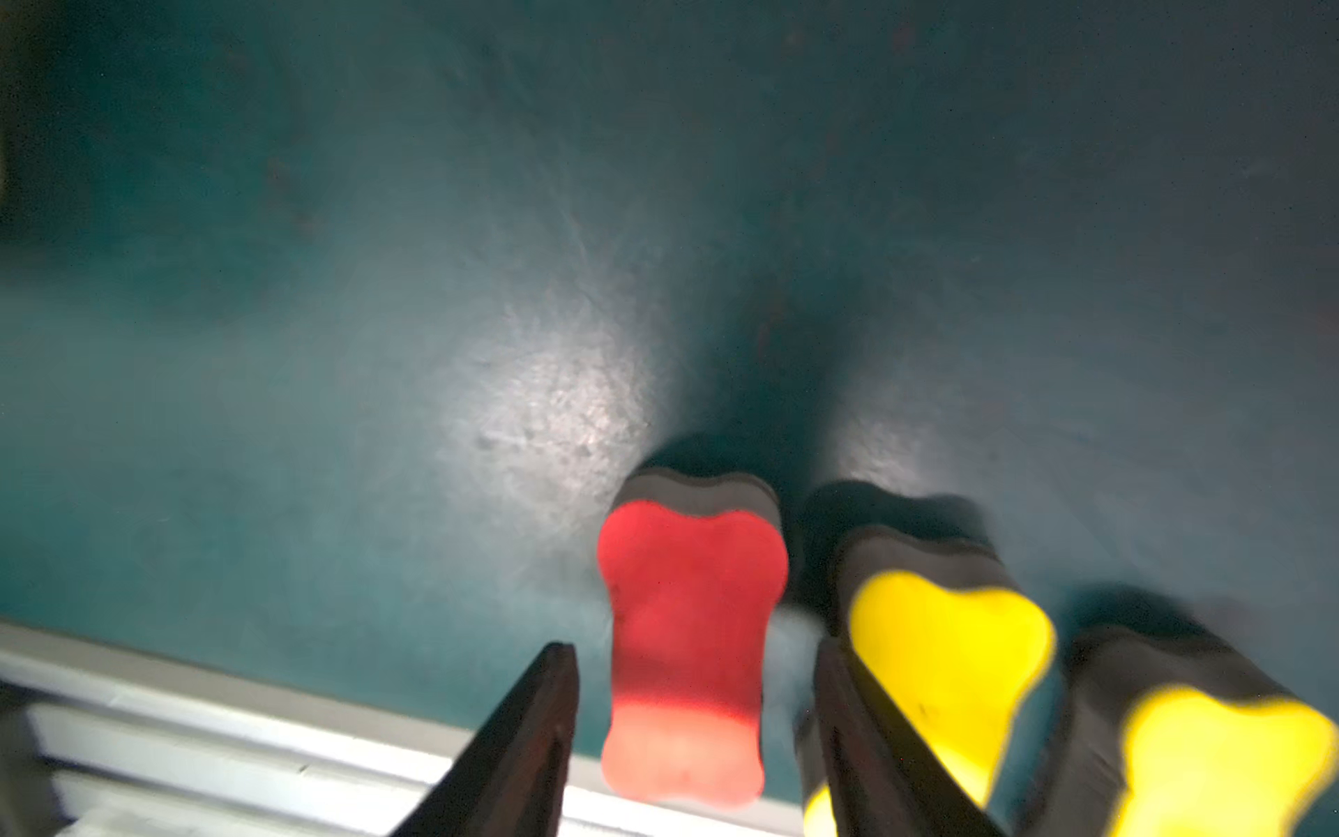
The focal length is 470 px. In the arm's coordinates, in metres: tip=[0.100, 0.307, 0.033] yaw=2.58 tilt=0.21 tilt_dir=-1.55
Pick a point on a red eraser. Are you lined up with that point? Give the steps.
Red eraser: pixel (688, 636)
Going straight down, the gripper lands at: (702, 667)
Offset right in the image ≈ -0.003 m
Offset up in the image ≈ 0.007 m
Image right, in the arm's axes = (cos(yaw), sin(yaw)) = (cos(2.58), sin(2.58)) = (-0.846, 0.533)
Image up, in the arm's axes = (-sin(yaw), cos(yaw)) = (-0.533, -0.846)
Move = offset right * image right + offset up * image up = -0.003 * (-0.846, 0.533) + 0.007 * (-0.533, -0.846) = (-0.001, -0.008) m
Target = tip + move = (0.100, 0.307) + (-0.001, -0.008) = (0.099, 0.299) m
Length of the move = sqrt((-0.001)^2 + (-0.008)^2) = 0.008 m
Lined up (within 0.02 m)? 0.008 < 0.02, so yes
